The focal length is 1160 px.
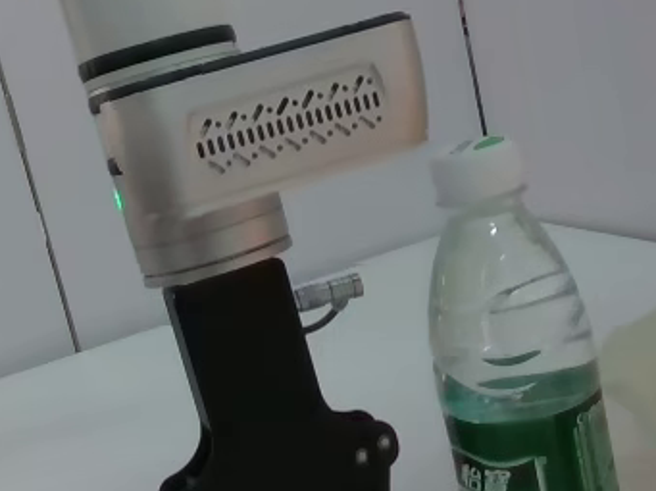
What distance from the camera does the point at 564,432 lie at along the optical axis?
420 mm

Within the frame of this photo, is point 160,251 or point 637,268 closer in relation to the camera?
point 160,251

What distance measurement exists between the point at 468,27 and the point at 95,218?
1.250 feet

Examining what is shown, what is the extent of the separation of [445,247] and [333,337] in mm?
414

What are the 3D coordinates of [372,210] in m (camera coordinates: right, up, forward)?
(0.040, 0.032, 1.060)

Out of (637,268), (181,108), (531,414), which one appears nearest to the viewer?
(181,108)

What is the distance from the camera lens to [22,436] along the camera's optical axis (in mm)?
777

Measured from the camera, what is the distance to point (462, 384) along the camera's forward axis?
43.1cm

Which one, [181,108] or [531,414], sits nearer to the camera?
[181,108]

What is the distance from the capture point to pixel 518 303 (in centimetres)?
42.2

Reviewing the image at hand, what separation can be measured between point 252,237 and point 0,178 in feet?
1.918

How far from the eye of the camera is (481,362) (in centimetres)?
42.5

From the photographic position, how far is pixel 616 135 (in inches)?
36.79

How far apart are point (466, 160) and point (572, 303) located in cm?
6.5

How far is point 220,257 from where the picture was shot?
1.262 ft

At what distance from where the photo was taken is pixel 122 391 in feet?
2.711

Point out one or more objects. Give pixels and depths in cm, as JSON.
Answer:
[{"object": "bottle", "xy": [516, 409], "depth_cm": 42.0}]

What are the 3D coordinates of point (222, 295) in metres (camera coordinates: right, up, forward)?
(-0.036, -0.017, 0.390)
